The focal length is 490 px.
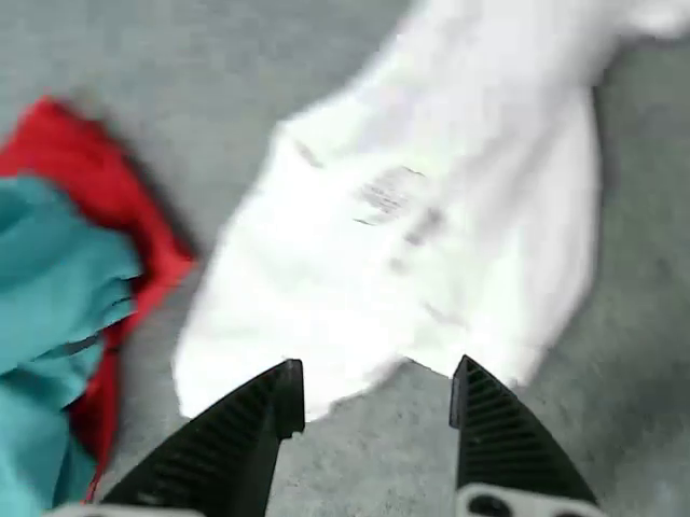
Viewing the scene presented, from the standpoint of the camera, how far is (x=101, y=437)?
0.997ft

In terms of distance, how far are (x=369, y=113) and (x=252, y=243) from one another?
0.092 meters

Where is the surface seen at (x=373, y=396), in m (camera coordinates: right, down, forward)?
(0.022, 0.079, 0.273)

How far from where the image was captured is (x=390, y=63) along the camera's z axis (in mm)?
237

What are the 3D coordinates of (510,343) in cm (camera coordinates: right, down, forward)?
(9.1, 4.6, 25.4)

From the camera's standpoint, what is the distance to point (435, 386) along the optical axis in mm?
266

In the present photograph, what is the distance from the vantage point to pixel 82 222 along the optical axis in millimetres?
269

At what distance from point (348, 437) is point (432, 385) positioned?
0.058 meters

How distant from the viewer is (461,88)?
23.4cm

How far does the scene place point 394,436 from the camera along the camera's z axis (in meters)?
0.276

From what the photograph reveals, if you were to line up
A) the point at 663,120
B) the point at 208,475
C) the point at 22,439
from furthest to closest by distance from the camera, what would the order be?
the point at 22,439 → the point at 663,120 → the point at 208,475

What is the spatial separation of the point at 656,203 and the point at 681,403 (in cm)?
10.3

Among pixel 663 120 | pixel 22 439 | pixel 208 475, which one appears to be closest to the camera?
pixel 208 475

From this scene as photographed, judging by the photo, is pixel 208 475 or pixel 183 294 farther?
pixel 183 294

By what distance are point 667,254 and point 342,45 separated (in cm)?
18.5

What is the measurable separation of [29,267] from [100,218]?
0.044m

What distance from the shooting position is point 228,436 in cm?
9.2

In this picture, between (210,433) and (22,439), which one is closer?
(210,433)

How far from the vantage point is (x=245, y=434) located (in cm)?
9.3

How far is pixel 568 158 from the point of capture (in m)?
0.232

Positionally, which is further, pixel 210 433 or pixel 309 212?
pixel 309 212

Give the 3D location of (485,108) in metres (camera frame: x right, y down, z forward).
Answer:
(0.072, -0.070, 0.234)

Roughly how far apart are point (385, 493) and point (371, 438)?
0.035 meters
